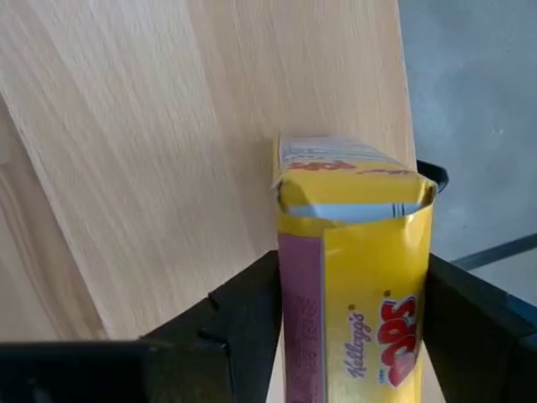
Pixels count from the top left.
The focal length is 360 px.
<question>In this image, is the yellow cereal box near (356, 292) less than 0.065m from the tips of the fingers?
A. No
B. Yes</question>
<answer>B</answer>
